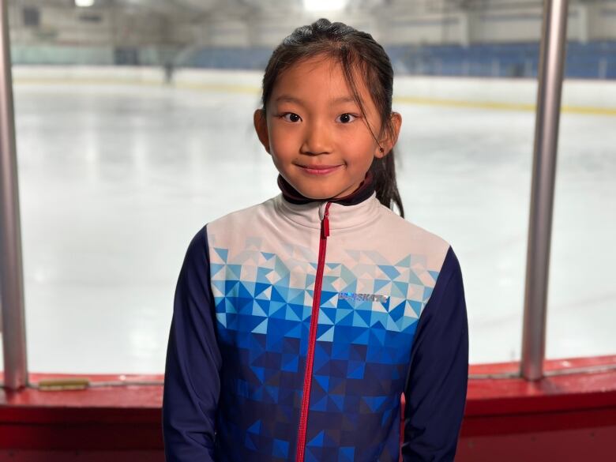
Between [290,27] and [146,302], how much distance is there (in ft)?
25.8

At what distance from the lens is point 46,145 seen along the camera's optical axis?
600 cm

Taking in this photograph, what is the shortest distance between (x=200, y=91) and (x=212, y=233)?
1044 centimetres

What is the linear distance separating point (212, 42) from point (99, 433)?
9173mm

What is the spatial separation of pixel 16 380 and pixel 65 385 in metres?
0.10

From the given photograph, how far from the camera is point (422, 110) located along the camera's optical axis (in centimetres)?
920

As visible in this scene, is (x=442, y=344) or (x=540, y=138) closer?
(x=442, y=344)

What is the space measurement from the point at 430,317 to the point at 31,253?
8.83ft

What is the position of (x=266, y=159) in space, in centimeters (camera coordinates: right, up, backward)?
(-30, 52, -570)

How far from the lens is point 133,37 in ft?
39.5

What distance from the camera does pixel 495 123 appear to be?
7.80 metres

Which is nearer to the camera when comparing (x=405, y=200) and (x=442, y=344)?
(x=442, y=344)

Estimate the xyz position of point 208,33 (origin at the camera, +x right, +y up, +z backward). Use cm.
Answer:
(-130, 258, -1026)

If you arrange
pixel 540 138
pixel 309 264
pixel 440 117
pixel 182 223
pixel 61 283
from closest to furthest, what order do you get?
pixel 309 264 < pixel 540 138 < pixel 61 283 < pixel 182 223 < pixel 440 117

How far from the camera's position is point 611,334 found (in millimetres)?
2357

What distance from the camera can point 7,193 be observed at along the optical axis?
1.50 meters

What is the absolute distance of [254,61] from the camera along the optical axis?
1067 cm

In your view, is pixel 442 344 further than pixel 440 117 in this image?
No

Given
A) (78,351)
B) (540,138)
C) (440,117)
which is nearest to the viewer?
(540,138)

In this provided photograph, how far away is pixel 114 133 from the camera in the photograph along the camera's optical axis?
6.74 meters

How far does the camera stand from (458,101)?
9.92 metres

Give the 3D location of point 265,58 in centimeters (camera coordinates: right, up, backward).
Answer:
(-58, 236, -1072)

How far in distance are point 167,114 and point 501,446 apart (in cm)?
713
